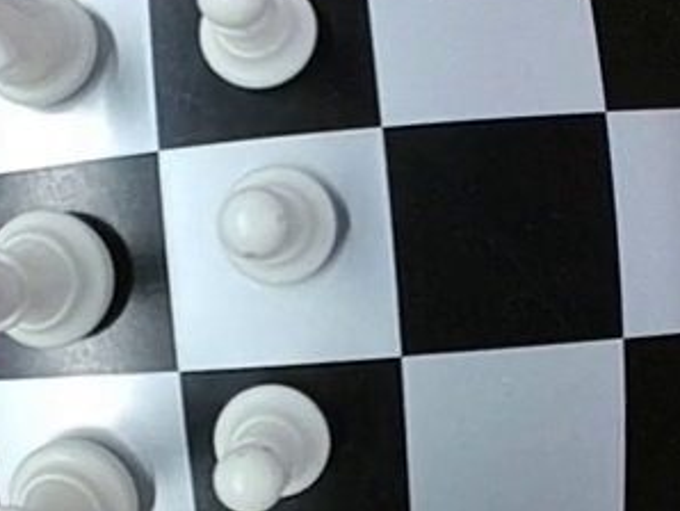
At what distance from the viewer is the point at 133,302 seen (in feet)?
0.36

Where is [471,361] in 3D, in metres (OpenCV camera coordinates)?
(0.018, 0.014, 0.106)

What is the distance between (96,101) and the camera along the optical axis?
0.357ft

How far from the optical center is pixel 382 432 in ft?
0.35

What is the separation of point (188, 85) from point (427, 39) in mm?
34

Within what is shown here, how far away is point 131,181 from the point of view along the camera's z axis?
0.11 meters

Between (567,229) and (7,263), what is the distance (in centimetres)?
7.3

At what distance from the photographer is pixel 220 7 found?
0.278 ft

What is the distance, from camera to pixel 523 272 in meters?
0.10

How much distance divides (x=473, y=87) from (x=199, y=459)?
0.07 meters

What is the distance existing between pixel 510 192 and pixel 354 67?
1.07 inches

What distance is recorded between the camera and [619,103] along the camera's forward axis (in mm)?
104

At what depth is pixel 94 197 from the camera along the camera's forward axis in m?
0.11

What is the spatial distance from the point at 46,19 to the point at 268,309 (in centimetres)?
5.0

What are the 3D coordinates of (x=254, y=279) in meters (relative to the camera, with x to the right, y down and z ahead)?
(-0.011, 0.003, 0.104)

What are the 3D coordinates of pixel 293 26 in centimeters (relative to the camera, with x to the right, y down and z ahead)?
(-0.6, -3.0, 10.0)

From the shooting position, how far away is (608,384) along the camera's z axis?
0.10m
